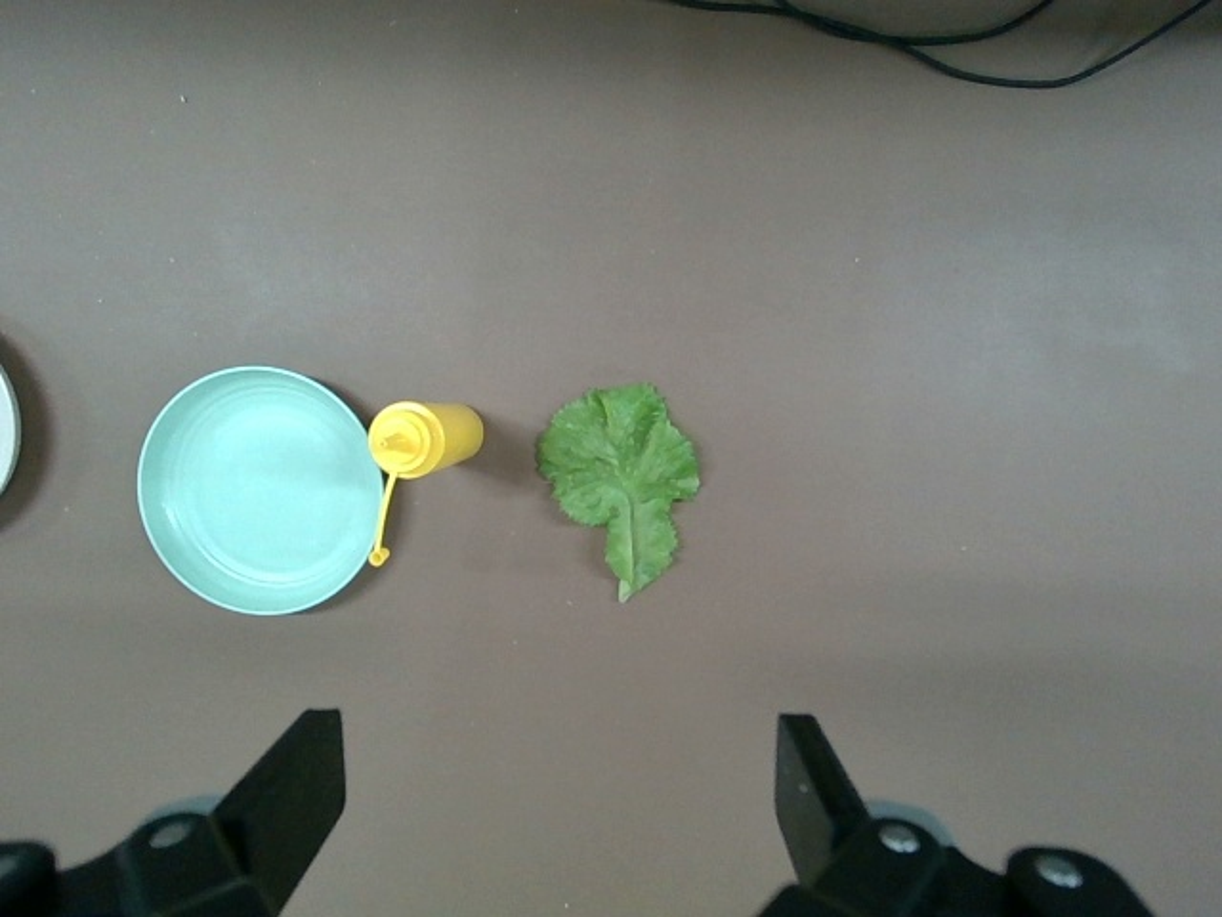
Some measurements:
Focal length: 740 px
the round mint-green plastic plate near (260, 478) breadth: 8 in
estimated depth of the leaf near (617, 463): 23 in
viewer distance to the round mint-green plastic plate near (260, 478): 24 in
